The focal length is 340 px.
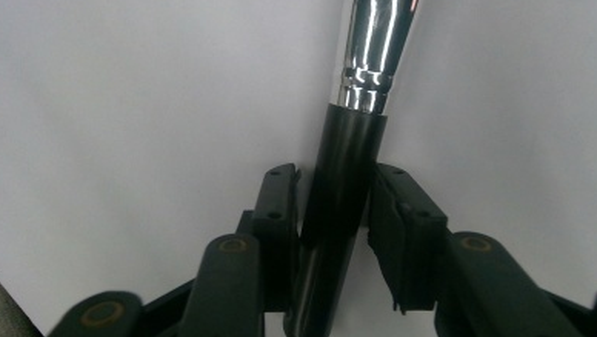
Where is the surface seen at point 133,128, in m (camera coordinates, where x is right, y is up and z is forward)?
(-0.053, 0.013, 0.109)

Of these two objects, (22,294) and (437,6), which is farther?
(22,294)

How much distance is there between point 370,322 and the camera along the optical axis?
4.74 inches

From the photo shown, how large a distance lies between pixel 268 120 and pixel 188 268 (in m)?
0.061

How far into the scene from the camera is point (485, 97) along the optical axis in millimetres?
99

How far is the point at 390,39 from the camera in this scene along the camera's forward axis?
0.072 m

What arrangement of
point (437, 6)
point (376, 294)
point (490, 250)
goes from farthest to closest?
point (376, 294), point (437, 6), point (490, 250)

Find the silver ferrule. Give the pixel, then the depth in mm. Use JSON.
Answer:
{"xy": [374, 45], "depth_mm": 72}

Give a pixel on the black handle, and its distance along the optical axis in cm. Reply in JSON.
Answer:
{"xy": [337, 214], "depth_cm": 8.3}

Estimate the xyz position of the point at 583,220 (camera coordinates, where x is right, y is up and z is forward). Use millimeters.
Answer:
(93, -17, 106)

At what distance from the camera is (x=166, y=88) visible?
4.13 inches

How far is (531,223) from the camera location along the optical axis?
108 millimetres

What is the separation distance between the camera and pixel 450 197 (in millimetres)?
107

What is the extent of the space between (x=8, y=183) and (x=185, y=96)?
0.233ft

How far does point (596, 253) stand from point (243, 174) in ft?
0.391

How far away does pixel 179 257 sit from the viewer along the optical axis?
4.69 inches

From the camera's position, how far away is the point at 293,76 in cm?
10.2

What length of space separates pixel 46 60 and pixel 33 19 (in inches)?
0.48

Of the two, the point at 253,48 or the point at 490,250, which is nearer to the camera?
the point at 490,250
